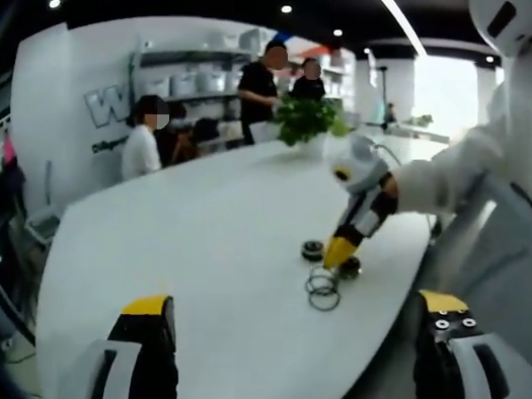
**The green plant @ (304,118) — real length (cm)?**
About 26.6 cm.

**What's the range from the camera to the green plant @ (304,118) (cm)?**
About 88.0 cm.

